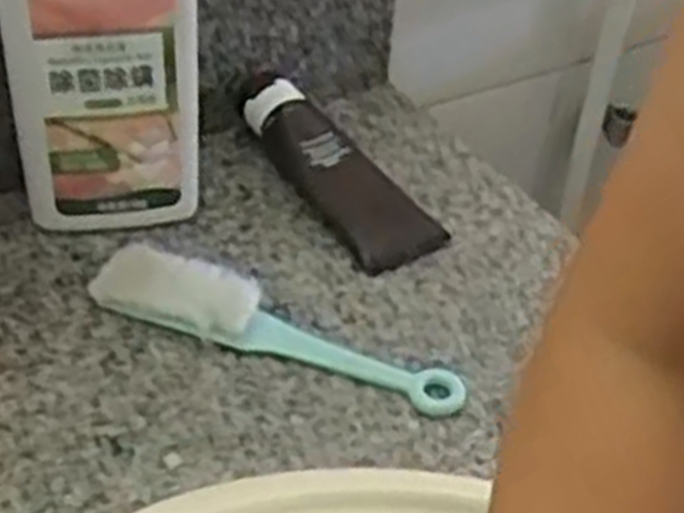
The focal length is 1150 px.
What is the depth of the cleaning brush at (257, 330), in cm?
61.0
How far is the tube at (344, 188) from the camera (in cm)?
70.6
